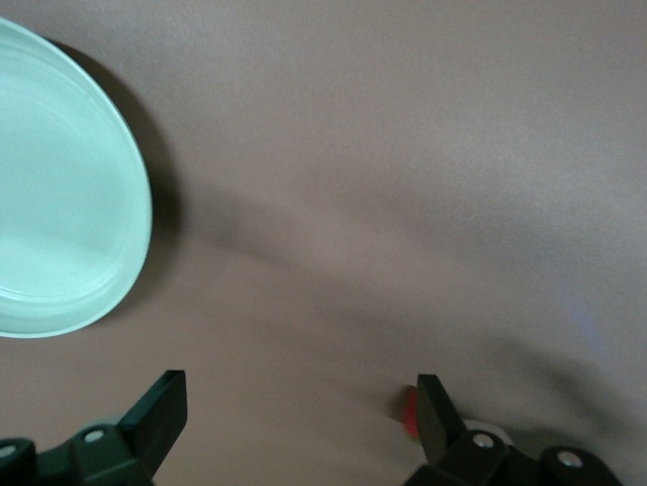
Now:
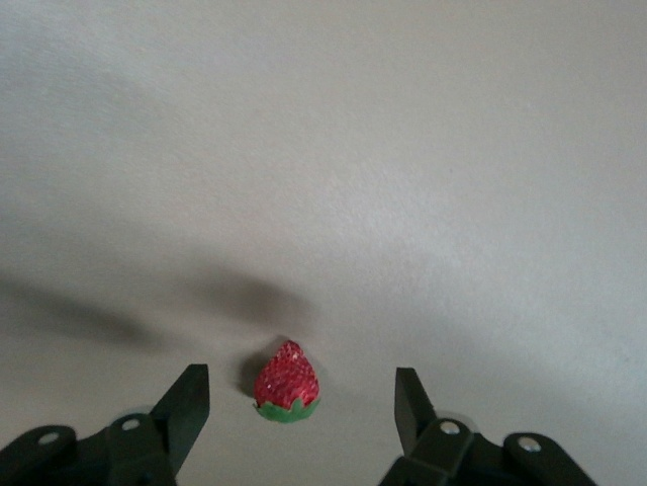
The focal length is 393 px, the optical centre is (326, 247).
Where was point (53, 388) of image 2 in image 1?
[491, 396]
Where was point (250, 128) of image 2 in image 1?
[622, 245]
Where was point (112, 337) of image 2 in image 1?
[525, 369]
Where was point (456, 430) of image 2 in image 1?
on the gripper
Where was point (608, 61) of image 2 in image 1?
out of view
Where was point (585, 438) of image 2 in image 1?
out of view
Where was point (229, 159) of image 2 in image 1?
[607, 265]
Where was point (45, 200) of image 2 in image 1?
[500, 300]
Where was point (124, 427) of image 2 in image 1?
on the gripper
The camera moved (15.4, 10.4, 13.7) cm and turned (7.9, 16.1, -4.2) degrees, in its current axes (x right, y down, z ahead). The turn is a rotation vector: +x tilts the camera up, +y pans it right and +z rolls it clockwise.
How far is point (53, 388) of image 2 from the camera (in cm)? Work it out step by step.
Same point in image 1: (491, 396)
Lens distortion: small
Corrected for the turn = (491, 396) rotated by (-7.9, -16.1, 4.2) degrees = (365, 456)
Parallax in x = 365 − 53 = 312 px
Pixels from centre = 365 − 326 = 39 px
Depth = (focal length × move right − pixels from centre × move ahead) / parallax = (393 × 15.4 − 39 × 13.7) / 312 = (6052.2 − 534.3) / 312 = 5517.9 / 312 = 17.7 cm
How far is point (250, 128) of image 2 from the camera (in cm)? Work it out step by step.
Same point in image 1: (622, 245)
Lens distortion: small
Corrected for the turn = (622, 245) rotated by (-7.9, -16.1, 4.2) degrees = (476, 311)
Parallax in x = 476 − 250 = 226 px
Pixels from centre = 476 − 326 = 150 px
Depth = (focal length × move right − pixels from centre × move ahead) / parallax = (393 × 15.4 − 150 × 13.7) / 226 = (6052.2 − 2055) / 226 = 3997.2 / 226 = 17.7 cm
